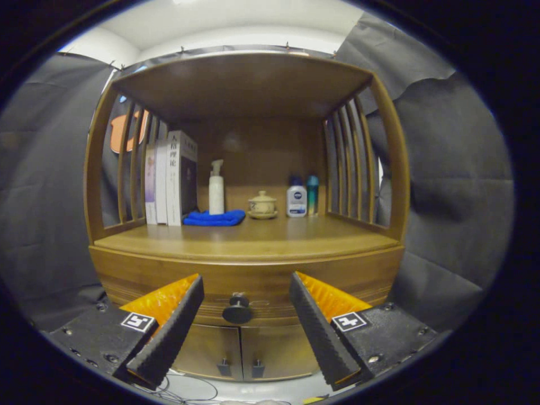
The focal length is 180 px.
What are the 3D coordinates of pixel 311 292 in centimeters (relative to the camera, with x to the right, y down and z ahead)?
(3.2, 7.5, 11.5)

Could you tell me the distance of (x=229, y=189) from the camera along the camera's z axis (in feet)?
1.800

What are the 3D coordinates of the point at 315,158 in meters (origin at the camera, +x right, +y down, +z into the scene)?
(0.153, -0.165, 0.565)

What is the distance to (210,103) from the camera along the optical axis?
40.1 cm

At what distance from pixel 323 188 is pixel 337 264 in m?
0.386

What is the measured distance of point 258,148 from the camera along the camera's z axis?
548 mm

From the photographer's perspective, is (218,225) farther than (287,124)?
No

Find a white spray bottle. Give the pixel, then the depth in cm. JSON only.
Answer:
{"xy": [216, 188], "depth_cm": 50.3}

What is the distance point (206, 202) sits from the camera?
54.6 cm

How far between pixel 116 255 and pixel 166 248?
0.304ft

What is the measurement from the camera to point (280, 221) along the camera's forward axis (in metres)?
0.462

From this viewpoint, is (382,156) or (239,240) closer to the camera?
(239,240)

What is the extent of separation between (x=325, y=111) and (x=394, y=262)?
489 mm

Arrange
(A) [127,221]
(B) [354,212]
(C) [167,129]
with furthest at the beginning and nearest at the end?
(C) [167,129] > (B) [354,212] > (A) [127,221]

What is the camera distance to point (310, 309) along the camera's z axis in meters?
0.092

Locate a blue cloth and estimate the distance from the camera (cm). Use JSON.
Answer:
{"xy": [214, 217], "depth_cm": 41.2}

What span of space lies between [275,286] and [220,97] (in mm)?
483

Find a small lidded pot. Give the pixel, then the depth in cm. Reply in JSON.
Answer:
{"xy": [262, 205], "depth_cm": 48.4}

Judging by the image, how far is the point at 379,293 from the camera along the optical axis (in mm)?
237

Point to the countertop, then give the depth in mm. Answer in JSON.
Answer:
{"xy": [243, 239], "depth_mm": 304}

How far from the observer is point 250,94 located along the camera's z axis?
1.234 feet
